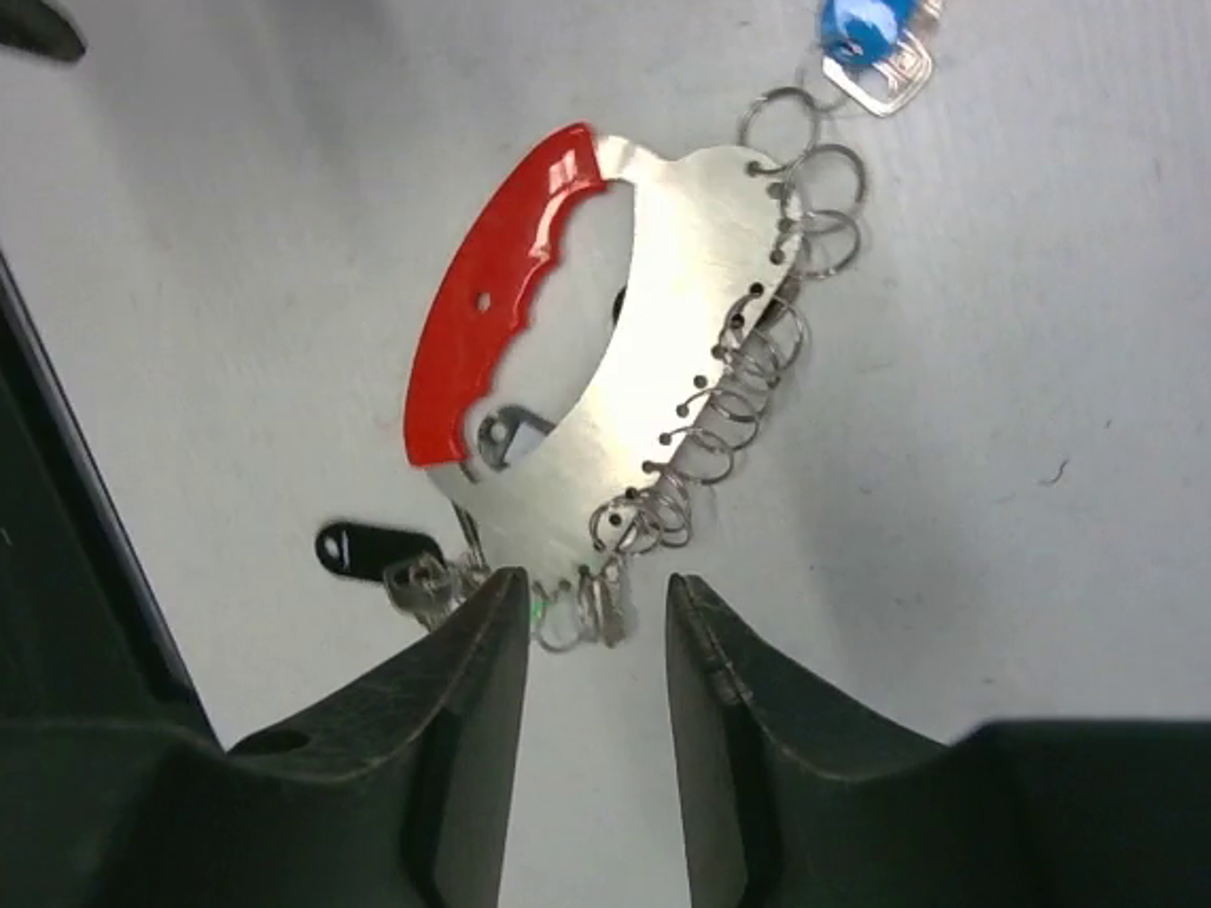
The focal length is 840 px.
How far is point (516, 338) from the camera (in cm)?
26.3
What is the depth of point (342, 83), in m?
0.255
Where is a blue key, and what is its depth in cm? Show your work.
Pixel: (864, 15)
Endpoints: (821, 24), (906, 24)
Span in pixels = 906 - 821 = 85 px
True span ~ 2.1 cm
Depth = focal length * true span / span in pixels = 840 * 2.1 / 85 = 20.8 cm
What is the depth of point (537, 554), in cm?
28.1
